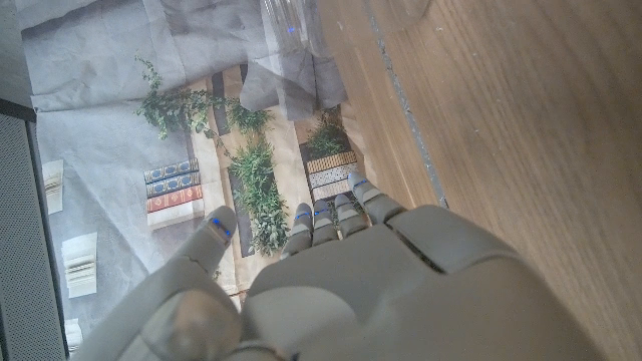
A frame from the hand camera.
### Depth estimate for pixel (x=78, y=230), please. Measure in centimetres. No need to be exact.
about 55 centimetres

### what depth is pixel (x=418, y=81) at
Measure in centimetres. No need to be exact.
about 24 centimetres

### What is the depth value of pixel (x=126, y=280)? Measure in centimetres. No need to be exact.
about 53 centimetres

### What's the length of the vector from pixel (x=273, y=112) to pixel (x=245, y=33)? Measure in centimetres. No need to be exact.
about 24 centimetres

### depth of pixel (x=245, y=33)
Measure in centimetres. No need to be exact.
about 61 centimetres

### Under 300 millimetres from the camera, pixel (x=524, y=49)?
yep

